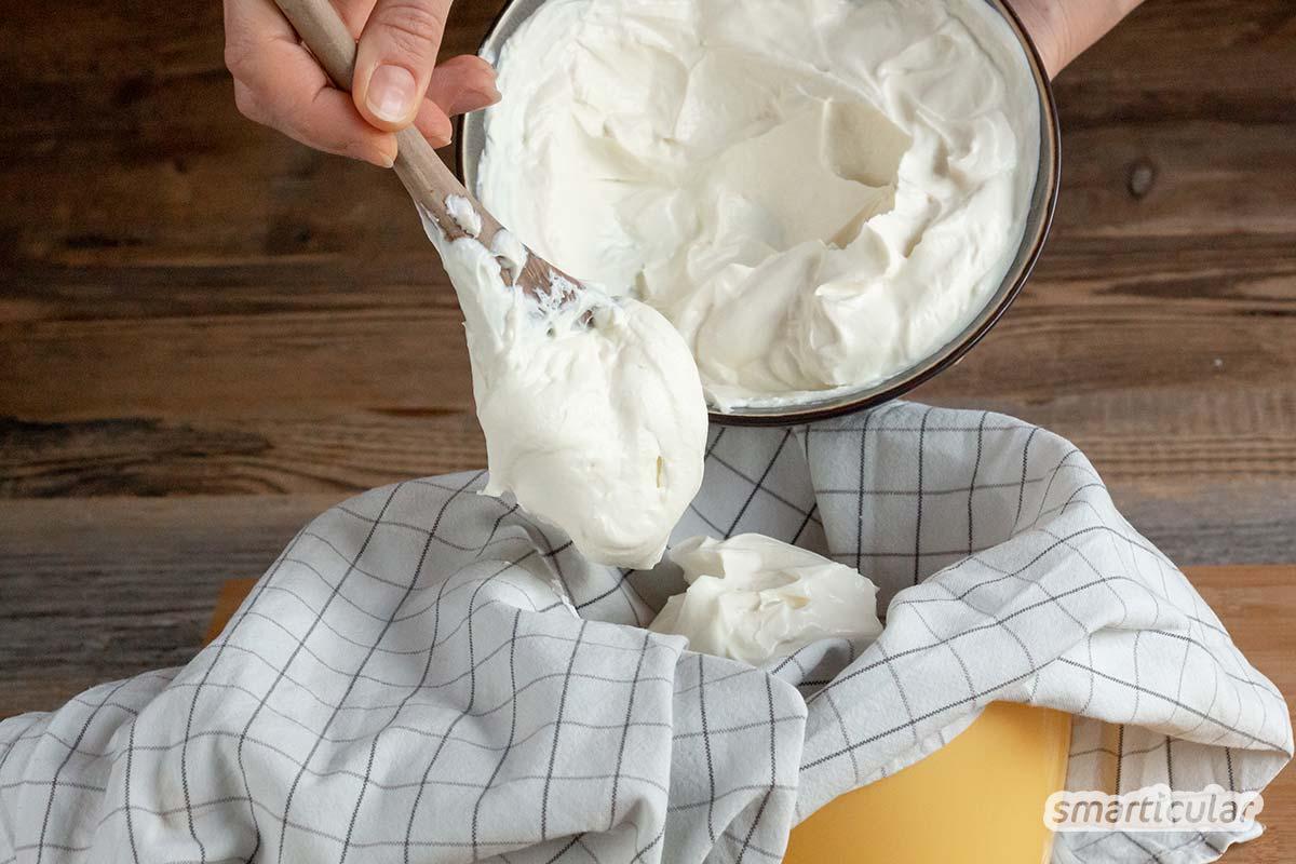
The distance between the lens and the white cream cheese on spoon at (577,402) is 53.8 centimetres.
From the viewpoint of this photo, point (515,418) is 53.7 centimetres away.
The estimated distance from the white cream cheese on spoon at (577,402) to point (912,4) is 20.3 centimetres.
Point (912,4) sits 65.4 centimetres from the camera.
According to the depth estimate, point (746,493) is 62.7 centimetres from the camera.
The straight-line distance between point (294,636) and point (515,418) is 8.7 centimetres.
